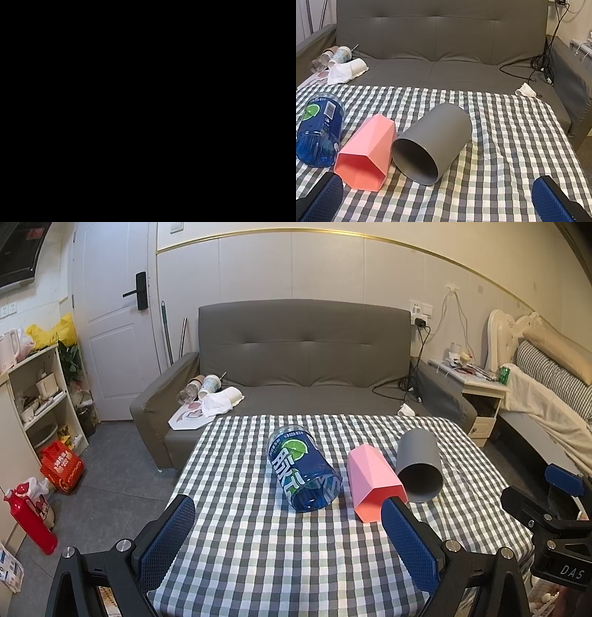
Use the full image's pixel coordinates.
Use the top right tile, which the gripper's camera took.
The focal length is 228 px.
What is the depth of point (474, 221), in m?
0.231
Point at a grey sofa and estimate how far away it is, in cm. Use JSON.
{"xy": [439, 46], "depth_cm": 113.7}
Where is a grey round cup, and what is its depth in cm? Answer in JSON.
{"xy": [433, 142], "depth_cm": 25.2}
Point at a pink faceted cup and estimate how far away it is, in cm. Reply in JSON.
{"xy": [367, 153], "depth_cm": 23.5}
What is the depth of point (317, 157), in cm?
27.7
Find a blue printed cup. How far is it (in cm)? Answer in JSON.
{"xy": [320, 127], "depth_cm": 26.9}
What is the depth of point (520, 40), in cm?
107.3
